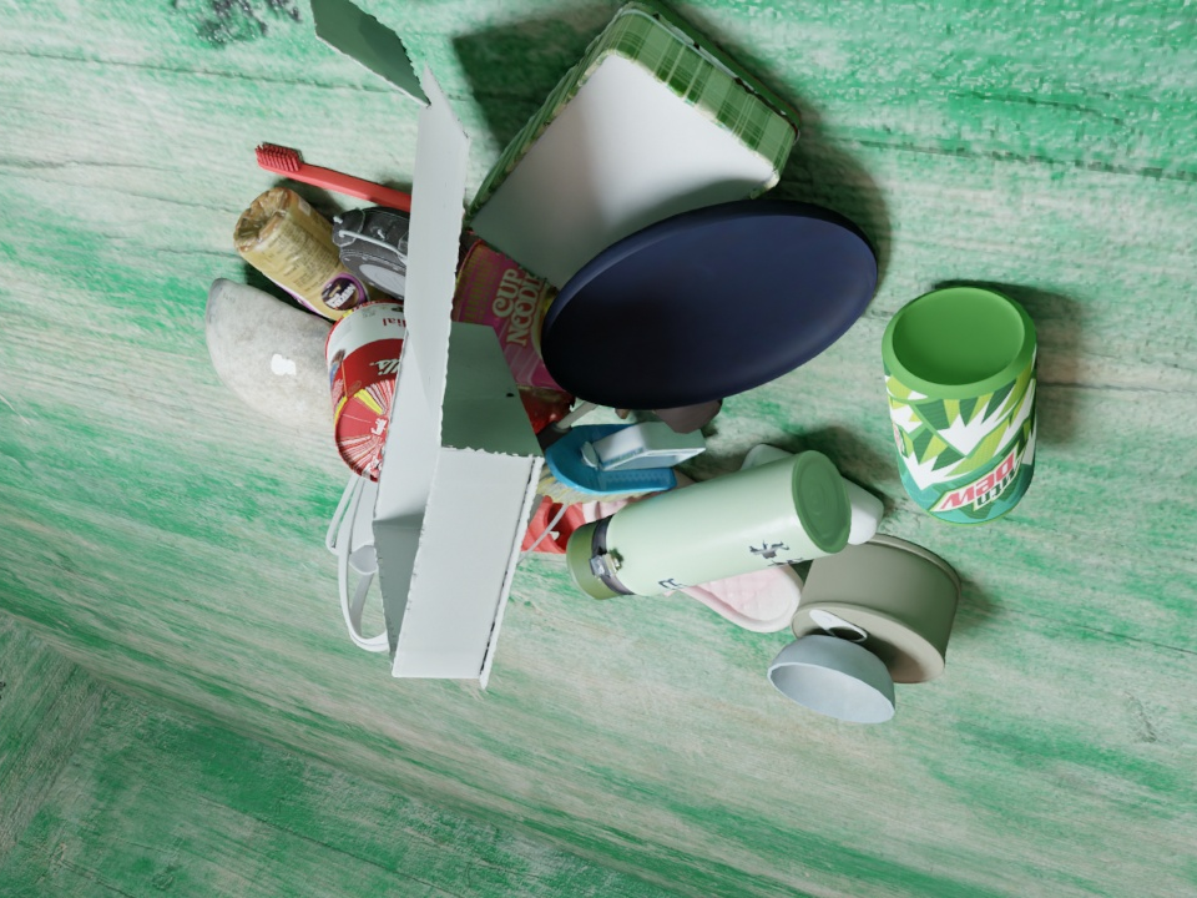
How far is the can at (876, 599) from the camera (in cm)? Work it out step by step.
Opposite edges: (805, 580), (952, 628)
Physical size across the line of sight ≈ 12.9 cm
Size in the image = √((952 − 805)² + (628 − 580)²) = 155 px
Focal length ≈ 1140 px
Depth = focal length × physical size ÷ size in the image = 1140 × 12.9 ÷ 155 = 94.9 cm
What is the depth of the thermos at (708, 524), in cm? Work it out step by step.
Opposite edges: (571, 572), (847, 495)
Physical size across the line of sight ≈ 21.8 cm
Size in the image = √((847 − 571)² + (572 − 495)²) = 287 px
Depth = focal length × physical size ÷ size in the image = 1140 × 21.8 ÷ 287 = 86.6 cm
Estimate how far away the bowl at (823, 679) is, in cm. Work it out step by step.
Opposite edges: (768, 667), (894, 709)
Physical size across the line of sight ≈ 11.0 cm
Size in the image = √((894 − 768)² + (709 − 667)²) = 133 px
Depth = focal length × physical size ÷ size in the image = 1140 × 11.0 ÷ 133 = 94.3 cm
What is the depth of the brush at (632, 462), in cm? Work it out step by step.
Opposite edges: (545, 461), (704, 450)
Physical size across the line of sight ≈ 11.9 cm
Size in the image = √((704 − 545)² + (461 − 450)²) = 159 px
Depth = focal length × physical size ÷ size in the image = 1140 × 11.9 ÷ 159 = 85.3 cm
